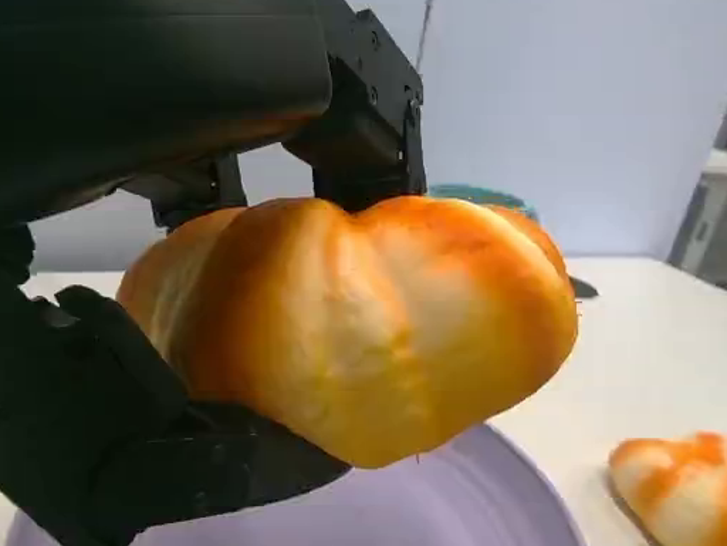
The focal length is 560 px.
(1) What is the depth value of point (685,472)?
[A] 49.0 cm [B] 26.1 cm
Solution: B
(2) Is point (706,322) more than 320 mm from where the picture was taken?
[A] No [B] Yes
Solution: B
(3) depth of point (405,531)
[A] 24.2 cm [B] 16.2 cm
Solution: A
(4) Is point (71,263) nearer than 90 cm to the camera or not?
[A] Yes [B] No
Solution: A
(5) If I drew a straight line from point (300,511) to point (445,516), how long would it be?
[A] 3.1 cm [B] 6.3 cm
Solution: B
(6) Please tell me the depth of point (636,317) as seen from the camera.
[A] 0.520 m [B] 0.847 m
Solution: A
